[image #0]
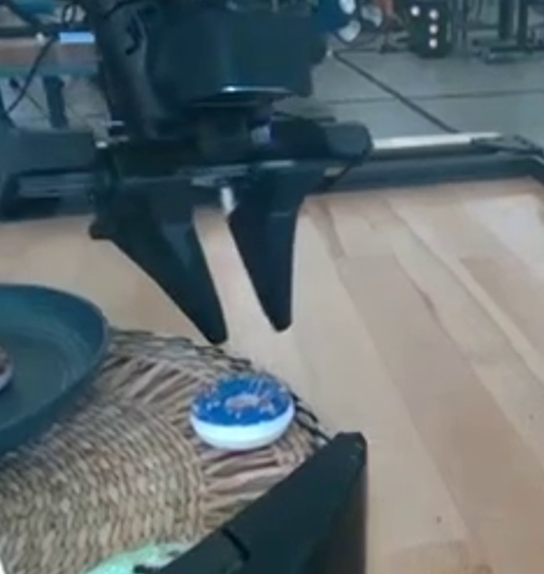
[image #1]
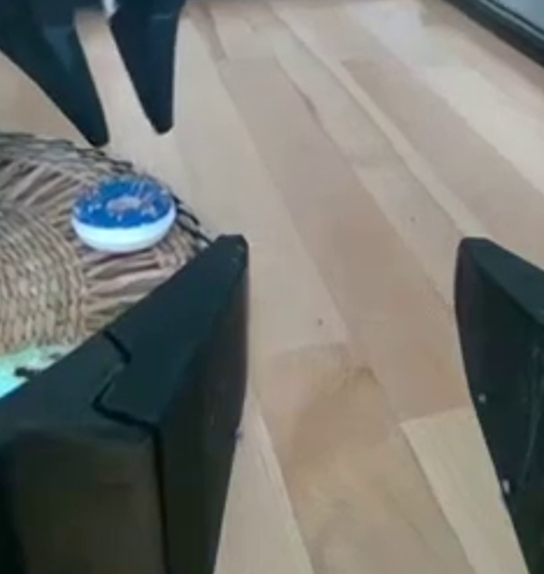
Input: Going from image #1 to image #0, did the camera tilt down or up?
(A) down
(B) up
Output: B
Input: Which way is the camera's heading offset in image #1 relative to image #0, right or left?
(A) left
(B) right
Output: B
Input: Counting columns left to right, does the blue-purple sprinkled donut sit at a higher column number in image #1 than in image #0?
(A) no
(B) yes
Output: A
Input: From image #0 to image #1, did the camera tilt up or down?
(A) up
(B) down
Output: B
